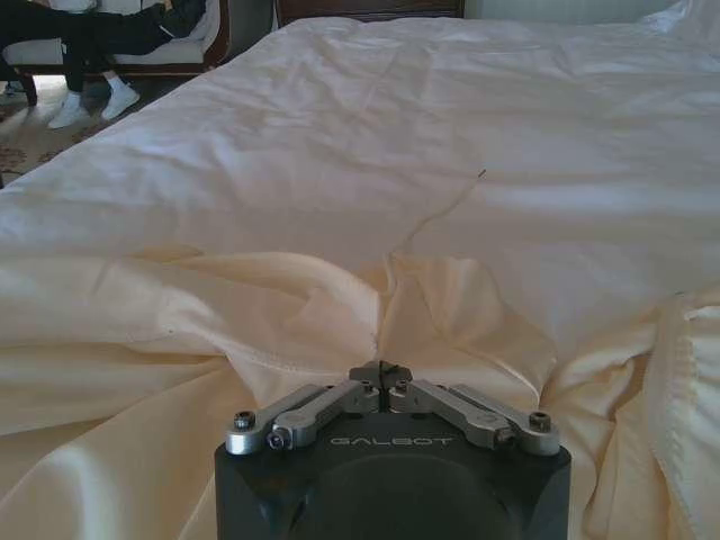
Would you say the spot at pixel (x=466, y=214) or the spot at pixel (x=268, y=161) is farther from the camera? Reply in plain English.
That's the spot at pixel (x=268, y=161).
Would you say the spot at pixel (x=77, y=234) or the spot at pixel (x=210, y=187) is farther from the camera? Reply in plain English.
That's the spot at pixel (x=210, y=187).
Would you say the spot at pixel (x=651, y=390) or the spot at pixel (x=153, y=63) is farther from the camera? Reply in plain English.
That's the spot at pixel (x=153, y=63).
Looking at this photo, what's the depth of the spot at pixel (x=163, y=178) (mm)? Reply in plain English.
It's 518 mm away.
